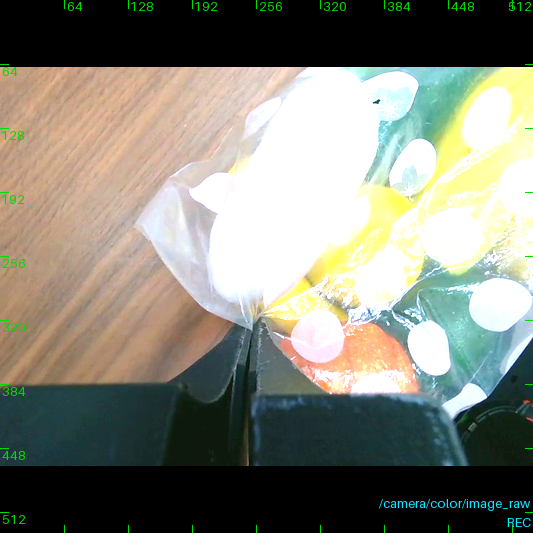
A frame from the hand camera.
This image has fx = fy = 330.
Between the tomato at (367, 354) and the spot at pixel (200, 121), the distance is 16.9 cm.
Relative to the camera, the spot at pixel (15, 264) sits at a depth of 19.9 cm.
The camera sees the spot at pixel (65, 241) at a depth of 20.1 cm.
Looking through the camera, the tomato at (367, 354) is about 15.5 cm away.
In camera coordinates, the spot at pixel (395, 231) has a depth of 15.6 cm.
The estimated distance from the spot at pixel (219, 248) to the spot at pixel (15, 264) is 15.3 cm.
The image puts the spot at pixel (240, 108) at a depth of 20.6 cm.
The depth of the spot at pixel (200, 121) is 20.4 cm.
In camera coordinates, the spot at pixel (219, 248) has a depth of 13.2 cm.
